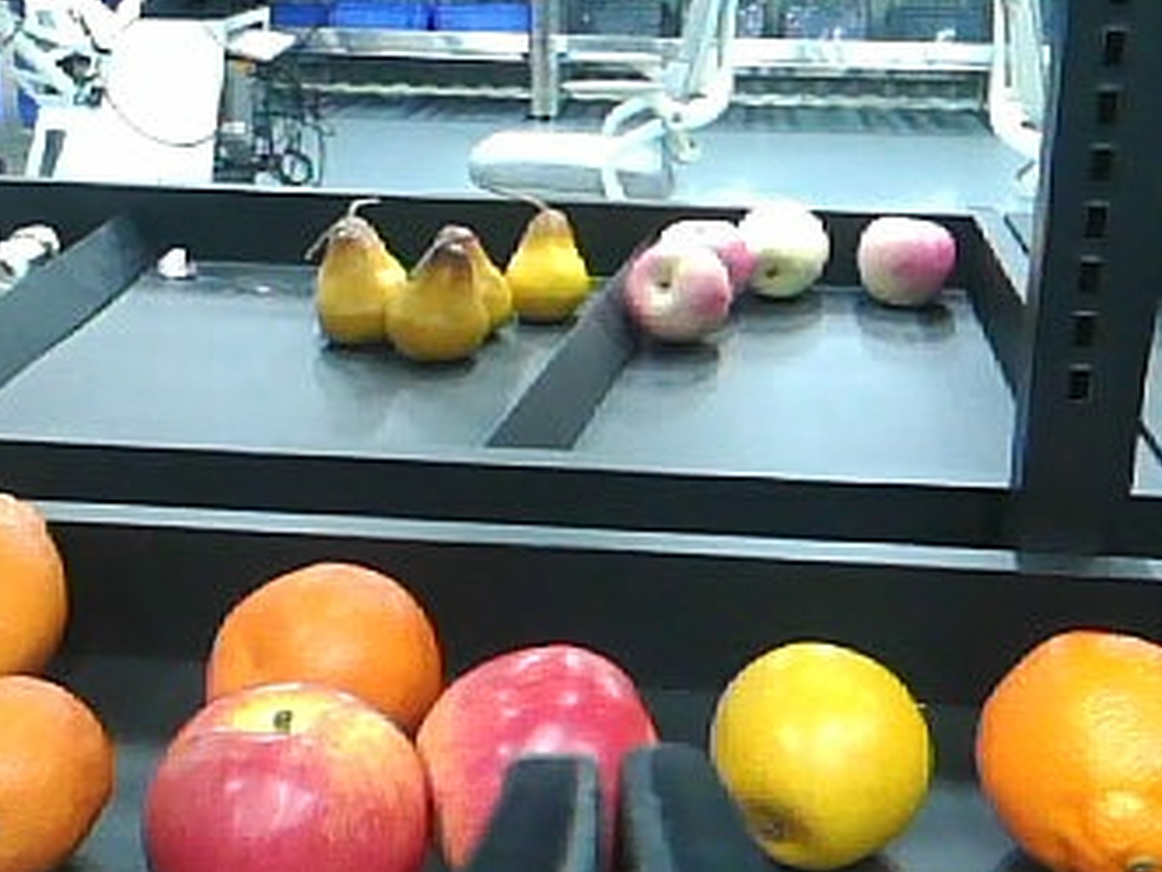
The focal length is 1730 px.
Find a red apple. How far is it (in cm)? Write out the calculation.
Pixel: (281, 824)
Opposite edges: (145, 828), (425, 828)
Apparent span = 425 - 145 = 280 px
True span ~ 9.2 cm
Depth = focal length * true span / apparent span = 1730 * 9.2 / 280 = 56.8 cm
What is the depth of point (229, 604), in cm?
81.5
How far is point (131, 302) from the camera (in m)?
1.467
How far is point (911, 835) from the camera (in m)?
0.688
